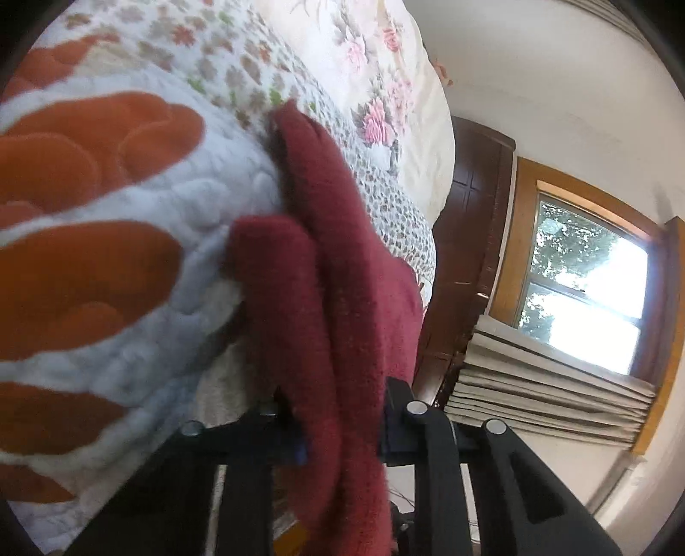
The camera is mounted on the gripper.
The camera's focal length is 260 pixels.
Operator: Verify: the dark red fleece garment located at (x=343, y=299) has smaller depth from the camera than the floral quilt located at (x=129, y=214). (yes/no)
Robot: no
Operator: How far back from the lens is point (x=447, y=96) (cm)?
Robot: ~129.1 cm
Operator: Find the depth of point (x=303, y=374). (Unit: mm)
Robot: ~79 mm
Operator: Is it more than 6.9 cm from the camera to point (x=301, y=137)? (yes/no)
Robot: yes
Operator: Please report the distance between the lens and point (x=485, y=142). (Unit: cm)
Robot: ~114.2 cm
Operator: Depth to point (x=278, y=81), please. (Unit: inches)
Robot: ~4.4 in
